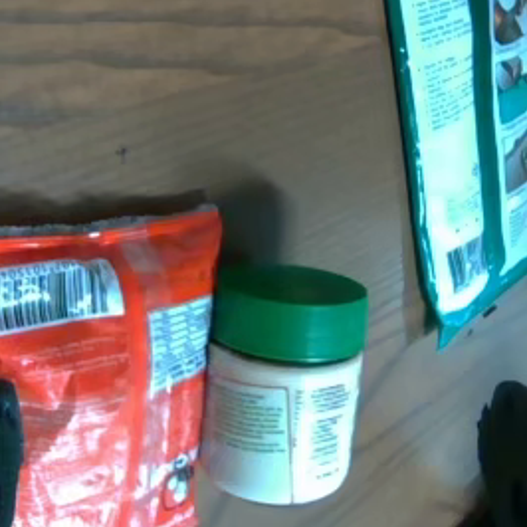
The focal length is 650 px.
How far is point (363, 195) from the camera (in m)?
0.35
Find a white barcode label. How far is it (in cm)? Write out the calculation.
Position in the image: (64, 290)
Edge pixels: (48, 262), (58, 324)
Apparent size = √((58 − 48)² + (324 − 262)²) = 63 px
Actual size ≈ 2.1 cm
Distance from the camera = focal length × actual size ÷ apparent size = 650 × 2.1 ÷ 63 = 21.7 cm
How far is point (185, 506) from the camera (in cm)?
26.3
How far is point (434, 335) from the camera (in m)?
0.42
